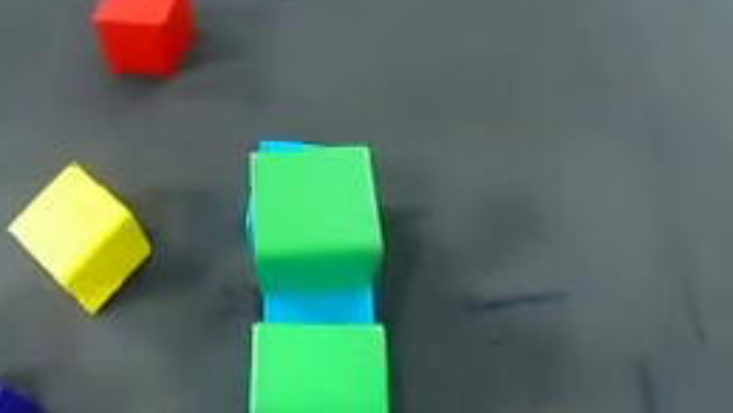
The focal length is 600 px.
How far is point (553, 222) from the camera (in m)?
0.215
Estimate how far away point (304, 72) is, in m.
0.237
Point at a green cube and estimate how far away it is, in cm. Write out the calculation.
Pixel: (315, 374)
Edges: (250, 393), (386, 393)
Apparent size = 386 - 250 = 136 px
Real size ≈ 2.9 cm
Depth = focal length * real size / apparent size = 600 * 2.9 / 136 = 12.8 cm
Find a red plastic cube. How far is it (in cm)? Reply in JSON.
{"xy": [145, 12], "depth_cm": 20.7}
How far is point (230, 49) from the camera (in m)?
0.239
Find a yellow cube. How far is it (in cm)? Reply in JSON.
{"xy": [74, 224], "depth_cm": 16.5}
